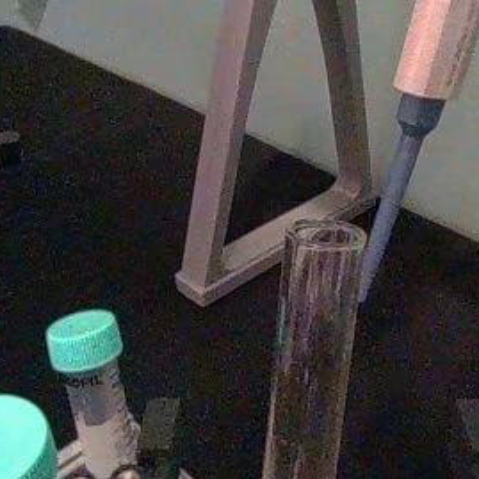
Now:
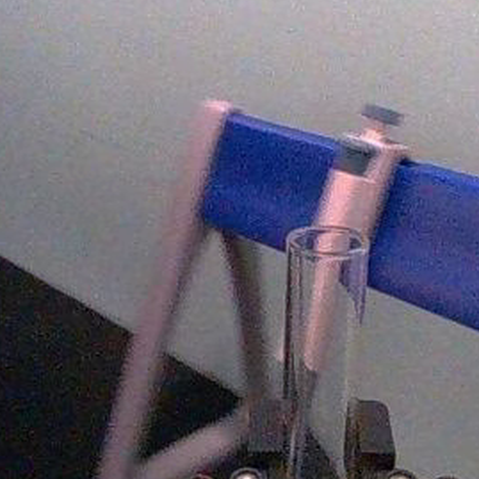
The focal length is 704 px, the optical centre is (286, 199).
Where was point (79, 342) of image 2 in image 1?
[150, 127]
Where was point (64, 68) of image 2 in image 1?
out of view
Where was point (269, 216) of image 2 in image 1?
out of view
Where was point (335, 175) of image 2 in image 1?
out of view
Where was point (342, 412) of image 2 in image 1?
moved
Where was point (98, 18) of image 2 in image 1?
out of view
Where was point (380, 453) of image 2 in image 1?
on the gripper
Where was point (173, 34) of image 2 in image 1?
out of view
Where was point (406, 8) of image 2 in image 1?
out of view
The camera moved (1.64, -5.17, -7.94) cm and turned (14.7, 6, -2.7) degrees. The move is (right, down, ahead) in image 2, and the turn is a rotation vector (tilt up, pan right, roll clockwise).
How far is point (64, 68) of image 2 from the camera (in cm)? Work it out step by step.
Same point in image 1: out of view, so can't triangulate
Depth by eye ≈ 70.1 cm
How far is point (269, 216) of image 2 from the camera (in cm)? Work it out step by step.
Same point in image 1: out of view, so can't triangulate
Depth by eye ≈ 40.3 cm
